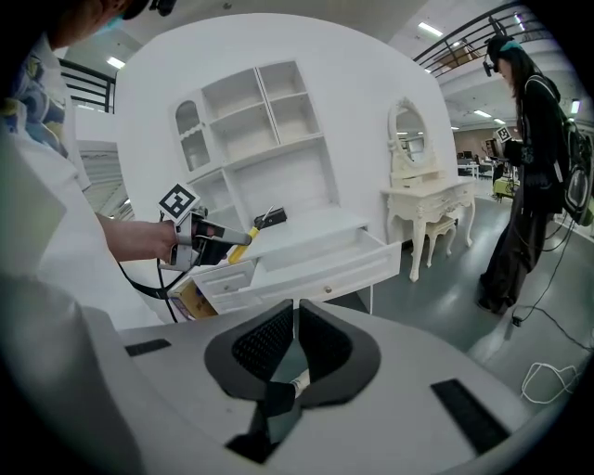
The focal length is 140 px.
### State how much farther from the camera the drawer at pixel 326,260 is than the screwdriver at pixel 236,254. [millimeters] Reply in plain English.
About 391 mm.

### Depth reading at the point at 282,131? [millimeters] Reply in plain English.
That's 944 mm.

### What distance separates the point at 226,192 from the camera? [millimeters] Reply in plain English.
Maybe 1056 mm.

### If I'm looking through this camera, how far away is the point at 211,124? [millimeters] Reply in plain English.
About 688 mm.

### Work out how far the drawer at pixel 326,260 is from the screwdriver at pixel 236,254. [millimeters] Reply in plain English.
Close to 477 mm.

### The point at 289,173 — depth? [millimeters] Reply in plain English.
Roughly 1063 mm.

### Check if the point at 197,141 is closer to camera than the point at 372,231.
yes

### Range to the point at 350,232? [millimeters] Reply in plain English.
That's 722 mm.

